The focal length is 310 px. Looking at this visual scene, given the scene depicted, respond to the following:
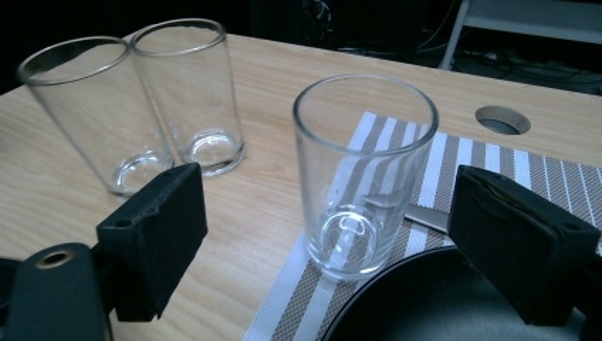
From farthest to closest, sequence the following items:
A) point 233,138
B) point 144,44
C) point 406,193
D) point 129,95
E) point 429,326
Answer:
point 233,138 → point 144,44 → point 129,95 → point 429,326 → point 406,193

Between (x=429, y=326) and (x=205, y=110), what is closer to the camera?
(x=429, y=326)

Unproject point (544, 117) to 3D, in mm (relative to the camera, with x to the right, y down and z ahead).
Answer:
(245, -53, 307)

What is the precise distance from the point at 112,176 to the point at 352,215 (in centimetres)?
18.0

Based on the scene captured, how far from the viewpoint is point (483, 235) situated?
81 millimetres

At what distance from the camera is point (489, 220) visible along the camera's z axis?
3.10 inches

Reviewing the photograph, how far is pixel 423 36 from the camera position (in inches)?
69.51

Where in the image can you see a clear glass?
[362, 171]

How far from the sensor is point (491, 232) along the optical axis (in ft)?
0.256

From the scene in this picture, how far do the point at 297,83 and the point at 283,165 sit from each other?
0.142 metres

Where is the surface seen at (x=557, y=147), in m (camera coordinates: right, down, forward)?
(0.231, -0.021, 0.275)

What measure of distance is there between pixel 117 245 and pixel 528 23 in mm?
1810

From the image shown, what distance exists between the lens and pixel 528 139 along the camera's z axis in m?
0.284

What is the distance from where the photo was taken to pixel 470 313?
16.8 centimetres

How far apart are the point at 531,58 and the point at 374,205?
210.0cm

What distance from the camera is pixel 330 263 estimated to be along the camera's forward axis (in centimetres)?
18.0

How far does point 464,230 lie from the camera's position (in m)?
0.089

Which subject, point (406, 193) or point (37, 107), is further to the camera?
point (37, 107)
